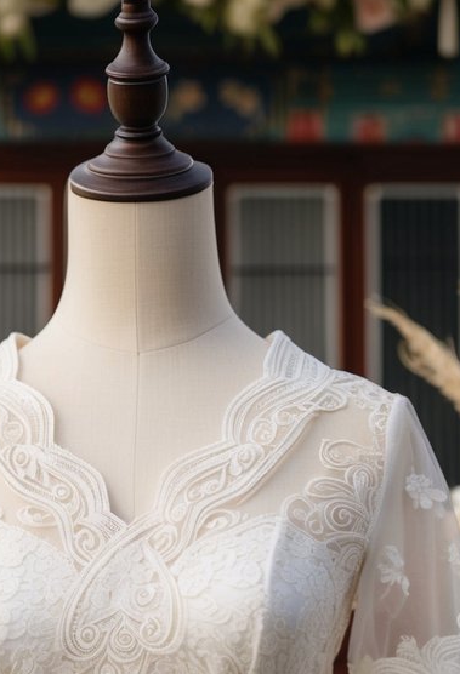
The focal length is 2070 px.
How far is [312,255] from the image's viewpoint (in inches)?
244

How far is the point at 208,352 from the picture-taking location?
2.40m

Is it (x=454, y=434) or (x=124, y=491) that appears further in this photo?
(x=454, y=434)

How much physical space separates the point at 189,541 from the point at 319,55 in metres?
4.19

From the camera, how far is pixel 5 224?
6176mm

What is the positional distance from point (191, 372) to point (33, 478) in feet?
0.76

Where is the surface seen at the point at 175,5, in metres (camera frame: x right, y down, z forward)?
(-0.16, -0.94, 5.91)

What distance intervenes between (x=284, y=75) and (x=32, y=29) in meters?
0.77

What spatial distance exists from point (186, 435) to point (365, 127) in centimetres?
404

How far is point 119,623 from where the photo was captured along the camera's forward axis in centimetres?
216

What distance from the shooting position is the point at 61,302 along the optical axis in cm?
244

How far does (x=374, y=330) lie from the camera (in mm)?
6175

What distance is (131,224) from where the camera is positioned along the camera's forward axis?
2.38m

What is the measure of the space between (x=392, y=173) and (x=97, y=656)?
166 inches

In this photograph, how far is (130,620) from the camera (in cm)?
216

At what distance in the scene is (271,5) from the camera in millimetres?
5693

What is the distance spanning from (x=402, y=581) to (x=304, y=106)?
402 centimetres

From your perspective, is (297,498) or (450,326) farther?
(450,326)

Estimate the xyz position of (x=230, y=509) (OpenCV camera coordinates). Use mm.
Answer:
(0, 187, 2233)

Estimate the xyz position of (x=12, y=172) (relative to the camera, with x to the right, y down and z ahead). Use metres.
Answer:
(-0.65, -0.49, 6.17)

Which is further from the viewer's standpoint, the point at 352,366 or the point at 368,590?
the point at 352,366
